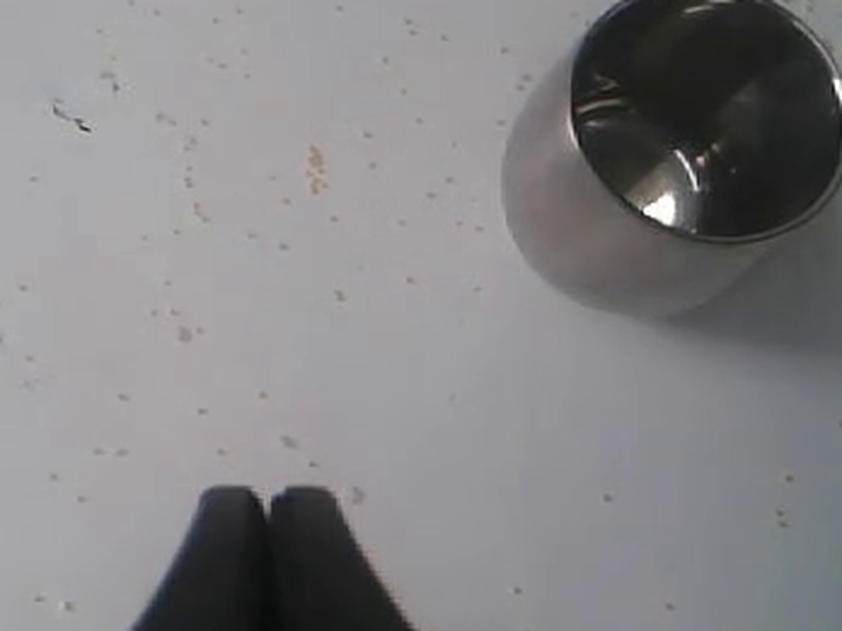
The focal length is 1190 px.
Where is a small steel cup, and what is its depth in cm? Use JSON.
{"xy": [683, 141], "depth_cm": 33.6}
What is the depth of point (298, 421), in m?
0.324
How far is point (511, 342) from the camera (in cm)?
33.3
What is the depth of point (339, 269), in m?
0.338
